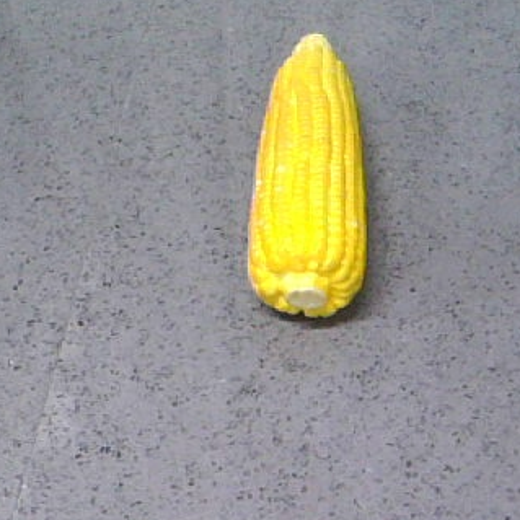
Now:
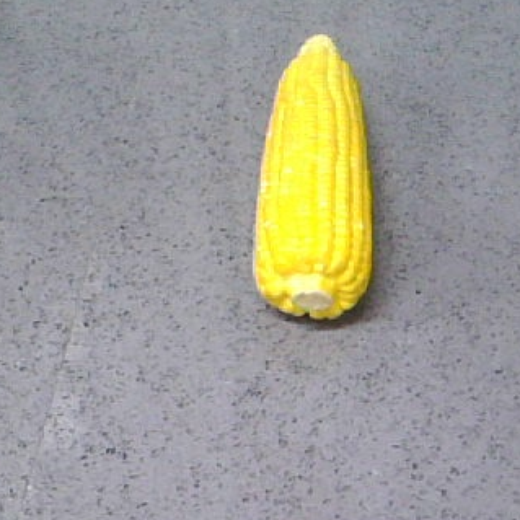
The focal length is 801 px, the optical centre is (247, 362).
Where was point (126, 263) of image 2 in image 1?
[120, 262]
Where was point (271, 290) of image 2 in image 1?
[265, 289]
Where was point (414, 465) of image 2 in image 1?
[408, 463]
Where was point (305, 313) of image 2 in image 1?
[299, 312]
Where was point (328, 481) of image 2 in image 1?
[322, 479]
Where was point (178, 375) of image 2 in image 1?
[172, 374]
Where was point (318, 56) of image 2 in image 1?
[313, 54]
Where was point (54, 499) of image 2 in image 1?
[49, 498]
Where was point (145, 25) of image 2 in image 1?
[140, 24]
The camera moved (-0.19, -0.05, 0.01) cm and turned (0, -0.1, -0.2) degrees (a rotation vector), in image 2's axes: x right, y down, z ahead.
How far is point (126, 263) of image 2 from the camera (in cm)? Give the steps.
Same point in image 1: (120, 262)
Lens distortion: small
Corrected for the turn = (120, 262) rotated by (0, 0.1, 0.2) degrees = (122, 262)
Disparity in x = 122 - 126 = -4 px, too small to triangulate
Depth: about 38.2 cm
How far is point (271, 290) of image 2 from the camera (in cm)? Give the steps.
Same point in image 1: (265, 289)
Lens distortion: small
Corrected for the turn = (265, 289) rotated by (0, 0.1, 0.2) degrees = (267, 289)
Disparity in x = 267 - 271 = -4 px, too small to triangulate
Depth: about 34.1 cm
